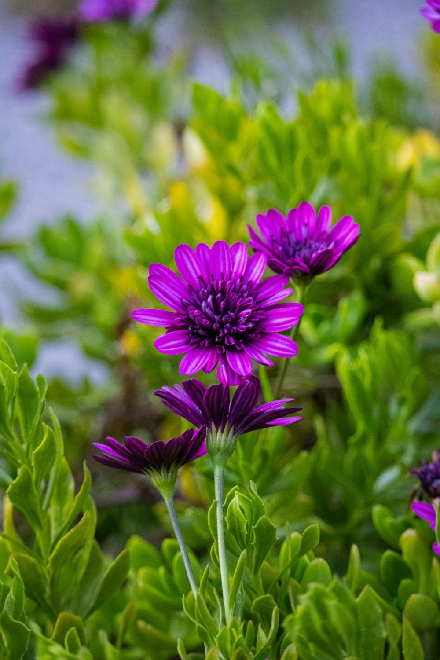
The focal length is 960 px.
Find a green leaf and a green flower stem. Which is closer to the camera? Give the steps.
Green leaf: at (111, 579), depth ≈ 34.0 cm
Green flower stem: at (221, 539), depth ≈ 27.6 cm
Depths: 27.6 < 34.0
Answer: green flower stem
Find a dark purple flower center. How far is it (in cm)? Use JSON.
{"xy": [221, 313], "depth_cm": 29.7}
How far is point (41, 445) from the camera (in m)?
0.308
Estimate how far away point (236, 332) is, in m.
0.296
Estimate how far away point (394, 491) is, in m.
0.400
